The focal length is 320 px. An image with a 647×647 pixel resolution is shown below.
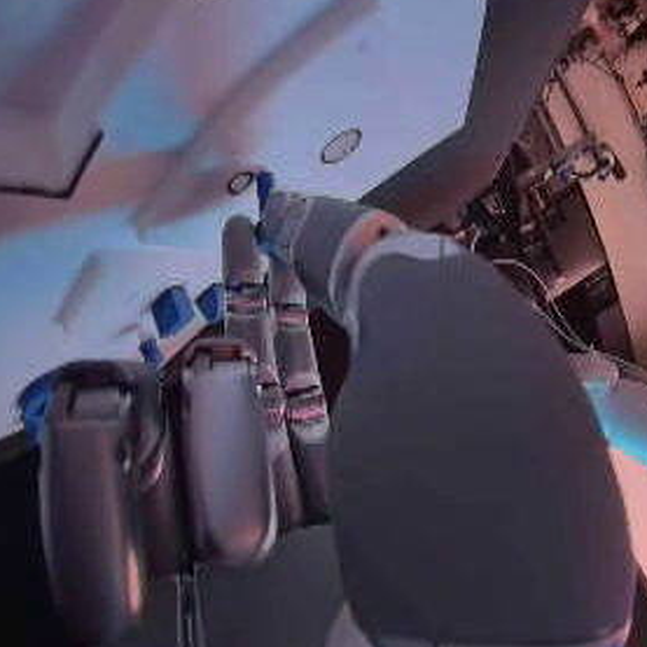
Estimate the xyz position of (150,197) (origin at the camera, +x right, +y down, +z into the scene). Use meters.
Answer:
(-0.065, -0.038, 0.106)

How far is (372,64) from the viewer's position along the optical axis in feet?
0.353

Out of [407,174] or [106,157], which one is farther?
[407,174]

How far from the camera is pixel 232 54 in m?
0.075

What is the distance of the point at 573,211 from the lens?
1.141m

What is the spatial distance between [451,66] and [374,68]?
0.056 meters

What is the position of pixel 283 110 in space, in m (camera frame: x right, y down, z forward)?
(-0.015, -0.061, 0.103)

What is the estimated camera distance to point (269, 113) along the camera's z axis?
0.329ft

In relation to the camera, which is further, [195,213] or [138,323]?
[138,323]

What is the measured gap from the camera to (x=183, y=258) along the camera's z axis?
15.8cm

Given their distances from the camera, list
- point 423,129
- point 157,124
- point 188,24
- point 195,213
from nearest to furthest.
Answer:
point 188,24 < point 157,124 < point 195,213 < point 423,129

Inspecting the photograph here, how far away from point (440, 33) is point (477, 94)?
0.091 metres

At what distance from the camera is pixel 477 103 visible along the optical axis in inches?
7.51

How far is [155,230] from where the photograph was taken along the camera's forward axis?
12.3 cm

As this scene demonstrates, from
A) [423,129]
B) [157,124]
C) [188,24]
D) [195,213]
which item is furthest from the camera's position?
[423,129]

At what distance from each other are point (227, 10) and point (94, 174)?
0.056m

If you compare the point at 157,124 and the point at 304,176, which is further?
the point at 304,176

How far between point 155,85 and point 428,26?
0.335 ft

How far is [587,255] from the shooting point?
1129 millimetres

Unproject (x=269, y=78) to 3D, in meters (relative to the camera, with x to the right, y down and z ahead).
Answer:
(-0.018, -0.062, 0.087)

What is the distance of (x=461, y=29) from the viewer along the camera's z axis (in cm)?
10.9

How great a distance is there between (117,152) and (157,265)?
7.4cm

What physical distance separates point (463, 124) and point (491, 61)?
70 mm
